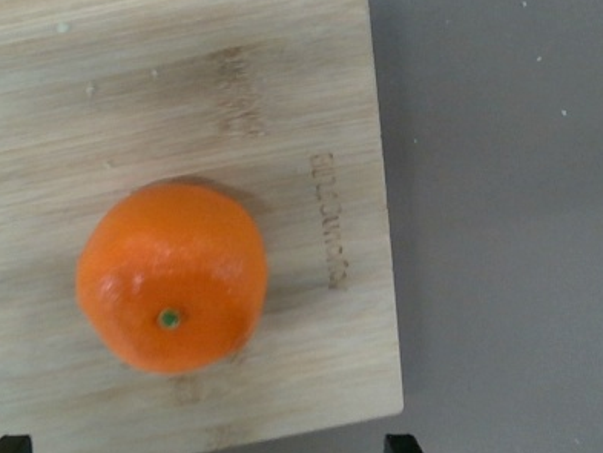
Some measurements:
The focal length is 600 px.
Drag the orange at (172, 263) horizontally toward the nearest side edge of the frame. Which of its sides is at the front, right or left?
Left
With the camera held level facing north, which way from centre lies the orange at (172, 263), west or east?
West
